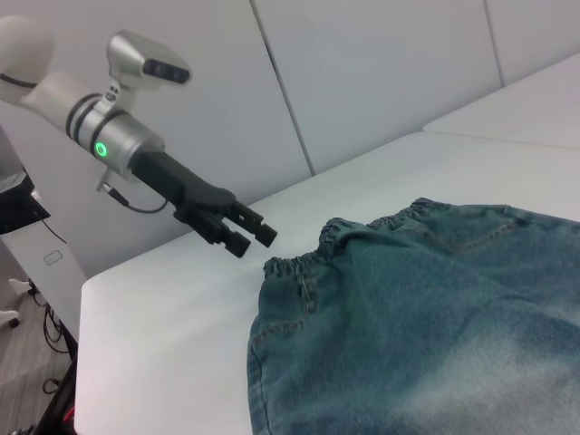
Determine whether the surface at <438, 372> or the surface at <278, 232> is closer to the camera. Answer: The surface at <438, 372>
What's the depth to the surface at <531, 355>, in meters? Answer: 0.332 m
From where this photo was taken, how far away is the surface at <108, 417>, in meters? Answer: 0.447 m
does the surface at <555, 127> sit further than 1 m away from the lens
True or false? Answer: False
If I'm looking through this camera, how far away is the surface at <61, 191>, in meters? Answer: 0.787 m
Estimate, in the real 3D scene, the distance from the surface at <555, 127> to the surface at <278, 232>. In meters, please. Answer: 0.379 m
So how far away from us is the surface at <166, 120> in this picture, in meters? Answer: 0.798 m
The surface at <166, 120> from the surface at <108, 417>, distance, in meters? Answer: 0.466 m
